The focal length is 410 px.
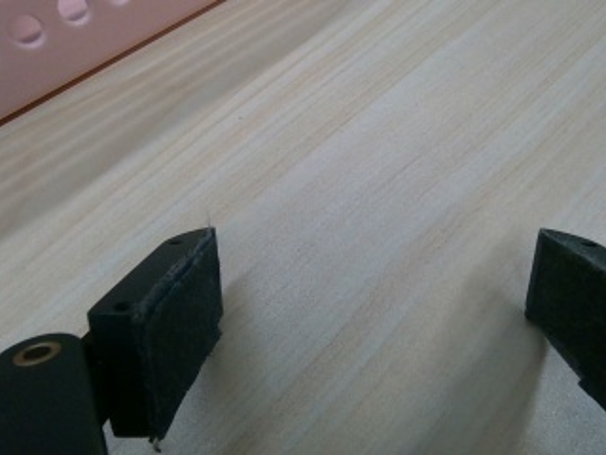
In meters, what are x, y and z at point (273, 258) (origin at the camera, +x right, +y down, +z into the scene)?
(-0.008, 0.009, 0.113)

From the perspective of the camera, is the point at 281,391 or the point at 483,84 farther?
the point at 483,84

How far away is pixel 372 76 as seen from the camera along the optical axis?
14.3 cm

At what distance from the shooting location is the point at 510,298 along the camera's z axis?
103 millimetres

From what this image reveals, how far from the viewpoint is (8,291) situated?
114 mm

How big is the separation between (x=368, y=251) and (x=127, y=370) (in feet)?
0.222

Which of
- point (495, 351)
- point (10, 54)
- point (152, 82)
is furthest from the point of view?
point (152, 82)

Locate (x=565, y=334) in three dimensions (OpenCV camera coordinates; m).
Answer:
(0.052, 0.021, 0.077)

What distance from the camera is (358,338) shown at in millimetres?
101

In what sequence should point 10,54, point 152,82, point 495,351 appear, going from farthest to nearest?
point 152,82
point 10,54
point 495,351

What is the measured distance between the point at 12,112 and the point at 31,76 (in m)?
0.014

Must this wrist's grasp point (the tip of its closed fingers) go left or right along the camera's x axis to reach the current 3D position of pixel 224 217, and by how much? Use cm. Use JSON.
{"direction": "left", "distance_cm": 4.2}

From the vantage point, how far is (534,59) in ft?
0.469

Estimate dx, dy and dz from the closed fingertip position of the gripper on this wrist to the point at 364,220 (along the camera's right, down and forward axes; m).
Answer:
(-0.002, -0.009, 0.005)

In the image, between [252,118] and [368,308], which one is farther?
[252,118]

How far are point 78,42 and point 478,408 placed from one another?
159mm

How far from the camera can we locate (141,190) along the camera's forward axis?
0.127 meters

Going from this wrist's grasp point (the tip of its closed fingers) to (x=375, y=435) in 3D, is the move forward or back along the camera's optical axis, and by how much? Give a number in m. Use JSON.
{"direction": "back", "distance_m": 0.021}

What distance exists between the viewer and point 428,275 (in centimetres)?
10.8

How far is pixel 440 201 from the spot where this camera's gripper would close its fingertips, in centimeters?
2.6

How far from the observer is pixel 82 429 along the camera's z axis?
48mm

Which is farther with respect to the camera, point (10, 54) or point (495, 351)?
point (10, 54)

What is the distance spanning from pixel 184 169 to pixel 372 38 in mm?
85

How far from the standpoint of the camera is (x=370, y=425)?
0.092m

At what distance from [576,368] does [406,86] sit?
0.336ft

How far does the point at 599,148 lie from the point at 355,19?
9.9 cm

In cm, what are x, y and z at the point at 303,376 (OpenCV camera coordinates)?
(0.0, 3.5, 9.8)
